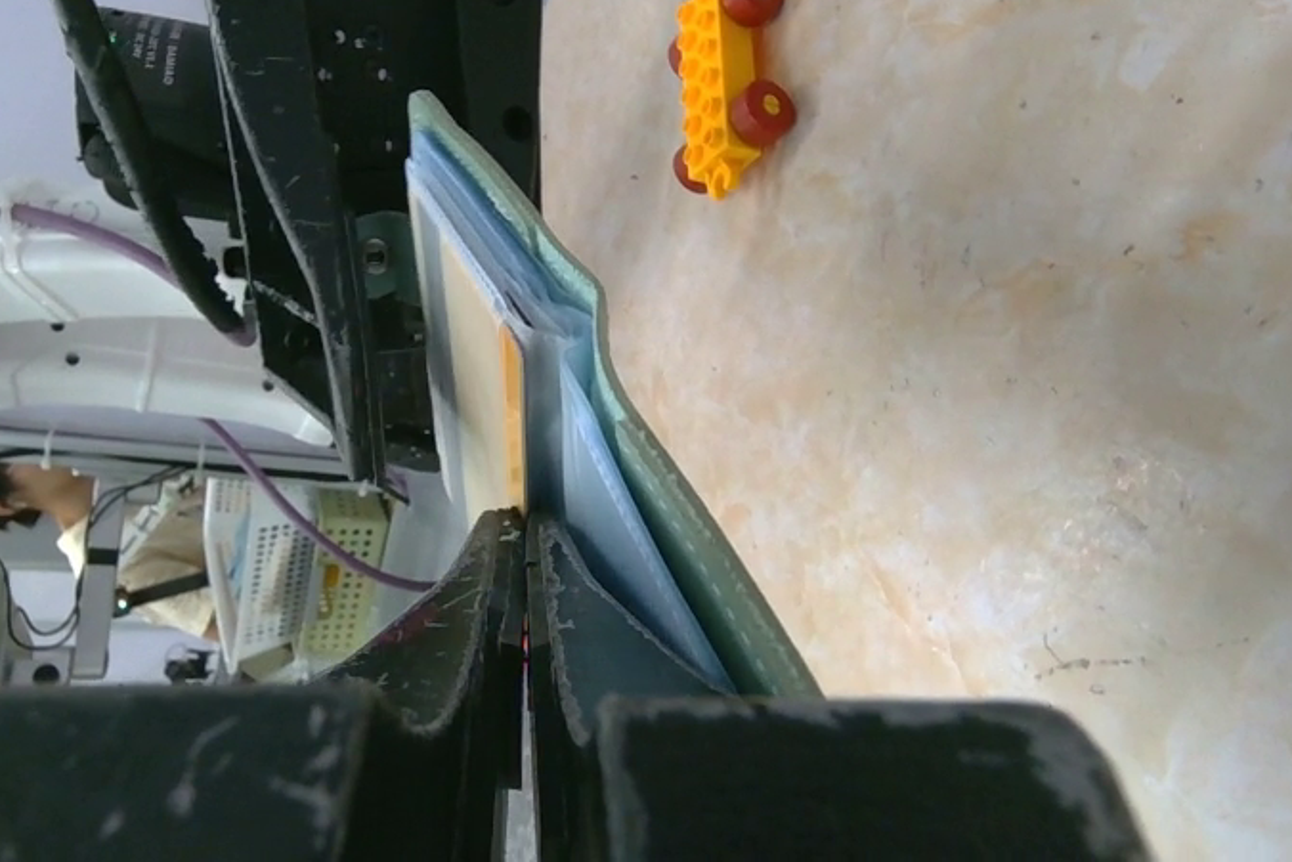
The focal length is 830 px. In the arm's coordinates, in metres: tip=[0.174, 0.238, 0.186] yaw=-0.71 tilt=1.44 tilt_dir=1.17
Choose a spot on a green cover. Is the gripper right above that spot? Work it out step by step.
Green cover: at (715, 603)
Spot straight below the gripper: (1137, 585)
Gap right in the image ≈ 0.049 m, after correcting for the viewing angle (in raw pixels, the point is left of the landing spot)
Gap up in the image ≈ -0.020 m
Image right, in the arm's axes = (cos(yaw), sin(yaw)) = (cos(-0.71), sin(-0.71)) = (0.758, -0.652)
Image up, in the arm's axes = (-sin(yaw), cos(yaw)) = (0.652, 0.758)
Move = gap right × image right + gap up × image up = 0.049 × (0.758, -0.652) + (-0.020) × (0.652, 0.758) = (0.024, -0.047) m
Goal = tip + move = (0.174, 0.238) + (0.024, -0.047) = (0.198, 0.191) m
Length of the move = √(0.024² + (-0.047)²) = 0.053 m
Lined up (within 0.02 m)? 0.053 ≥ 0.02, so no
